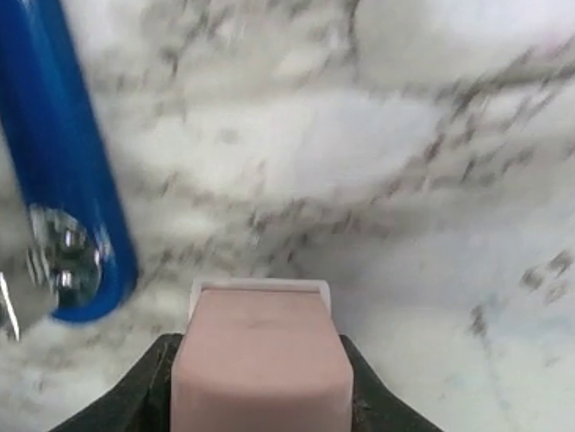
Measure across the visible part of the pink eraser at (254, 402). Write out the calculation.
True size ≈ 2.6 cm
Edges: (172, 400), (351, 405)
Size in the image = √((351 - 172)² + (405 - 400)²) = 179 px
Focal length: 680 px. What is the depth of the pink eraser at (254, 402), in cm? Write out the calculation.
Distance = focal length · true size / size in the image = 680 · 2.6 / 179 = 9.9 cm
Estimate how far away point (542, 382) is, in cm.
16.5
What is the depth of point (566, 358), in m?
0.16
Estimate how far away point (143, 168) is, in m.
0.17
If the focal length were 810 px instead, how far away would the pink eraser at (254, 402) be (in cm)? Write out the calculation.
Distance = focal length · true size / size in the image = 810 · 2.6 / 179 = 11.8 cm
